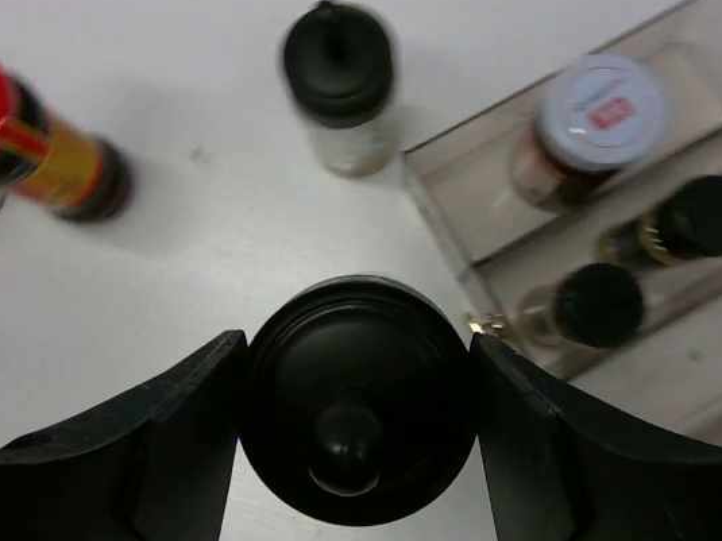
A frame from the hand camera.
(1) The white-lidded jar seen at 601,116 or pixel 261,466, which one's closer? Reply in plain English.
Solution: That would be pixel 261,466.
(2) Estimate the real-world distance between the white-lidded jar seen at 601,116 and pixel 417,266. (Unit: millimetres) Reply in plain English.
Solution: Looks like 147 millimetres.
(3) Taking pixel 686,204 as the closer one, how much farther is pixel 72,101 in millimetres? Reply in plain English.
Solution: Approximately 144 millimetres.
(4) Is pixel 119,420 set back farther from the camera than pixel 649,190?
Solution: nope
